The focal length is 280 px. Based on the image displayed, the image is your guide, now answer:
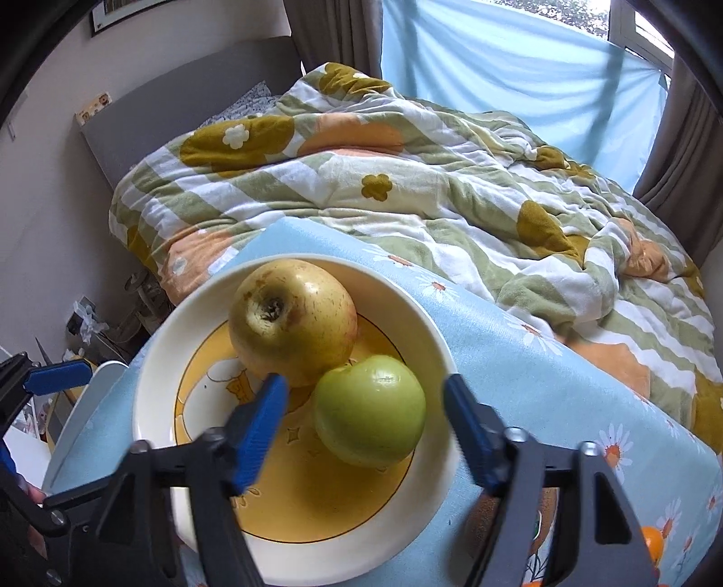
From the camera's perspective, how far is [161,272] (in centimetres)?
57.4

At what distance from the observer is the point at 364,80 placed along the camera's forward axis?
0.64 m

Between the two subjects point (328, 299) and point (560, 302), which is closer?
point (328, 299)

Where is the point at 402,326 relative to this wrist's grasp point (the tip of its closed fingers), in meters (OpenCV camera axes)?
(0.022, -0.026, 0.029)

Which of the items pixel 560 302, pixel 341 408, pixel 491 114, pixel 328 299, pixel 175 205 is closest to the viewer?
pixel 341 408

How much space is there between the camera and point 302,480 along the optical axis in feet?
0.43

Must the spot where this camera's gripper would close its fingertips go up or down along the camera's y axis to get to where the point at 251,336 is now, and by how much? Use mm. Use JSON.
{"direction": "up", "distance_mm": 23}

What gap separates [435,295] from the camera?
202 mm

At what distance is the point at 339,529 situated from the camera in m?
0.11

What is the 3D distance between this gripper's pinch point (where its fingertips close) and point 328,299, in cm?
4.4

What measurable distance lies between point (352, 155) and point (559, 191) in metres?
0.57

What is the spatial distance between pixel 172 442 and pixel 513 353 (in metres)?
0.24

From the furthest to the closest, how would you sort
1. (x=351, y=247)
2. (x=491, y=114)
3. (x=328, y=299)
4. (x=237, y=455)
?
(x=491, y=114), (x=351, y=247), (x=328, y=299), (x=237, y=455)

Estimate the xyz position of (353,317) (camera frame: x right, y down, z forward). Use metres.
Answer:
(-0.005, 0.005, 0.146)

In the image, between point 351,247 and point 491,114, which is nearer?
point 351,247

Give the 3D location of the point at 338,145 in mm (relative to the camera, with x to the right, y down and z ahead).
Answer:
(-60, -410, 609)

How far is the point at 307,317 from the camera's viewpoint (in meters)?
0.12

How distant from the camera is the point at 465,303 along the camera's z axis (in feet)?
0.65

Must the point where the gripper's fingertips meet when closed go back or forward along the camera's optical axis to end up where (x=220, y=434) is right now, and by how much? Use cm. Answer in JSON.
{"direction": "back", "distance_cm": 6.1}

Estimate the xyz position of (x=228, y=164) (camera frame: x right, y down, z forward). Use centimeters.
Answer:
(-35.8, -38.7, 61.0)

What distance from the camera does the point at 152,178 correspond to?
1.808 ft

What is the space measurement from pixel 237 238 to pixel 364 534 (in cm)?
56.3

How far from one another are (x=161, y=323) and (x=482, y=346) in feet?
3.81

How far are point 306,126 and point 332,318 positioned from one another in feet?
2.17

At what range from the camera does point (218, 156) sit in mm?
595

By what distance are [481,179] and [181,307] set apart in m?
0.60

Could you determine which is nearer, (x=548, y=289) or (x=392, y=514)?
(x=392, y=514)
